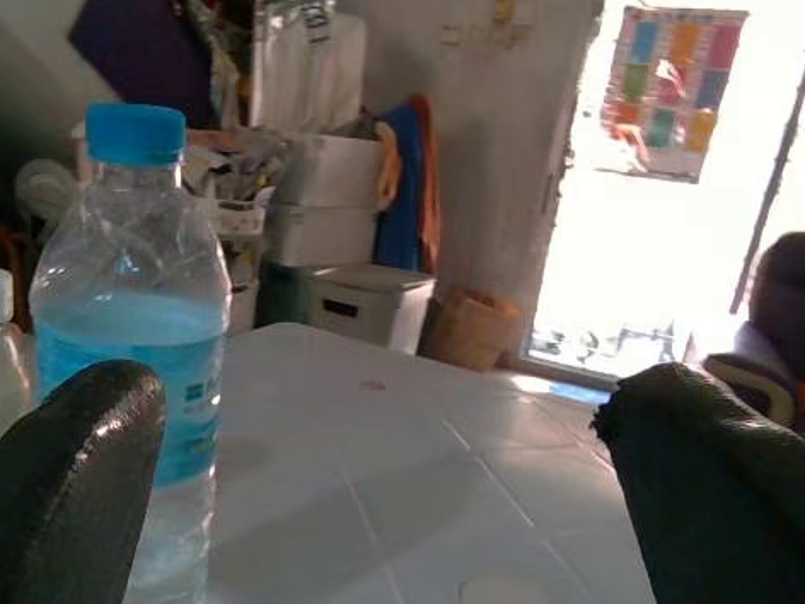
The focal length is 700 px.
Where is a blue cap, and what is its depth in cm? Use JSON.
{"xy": [128, 133], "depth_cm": 21.3}
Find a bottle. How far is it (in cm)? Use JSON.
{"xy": [132, 278], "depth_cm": 21.6}
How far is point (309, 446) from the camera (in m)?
0.508
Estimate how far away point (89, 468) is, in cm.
7.3
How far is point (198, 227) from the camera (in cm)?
23.1
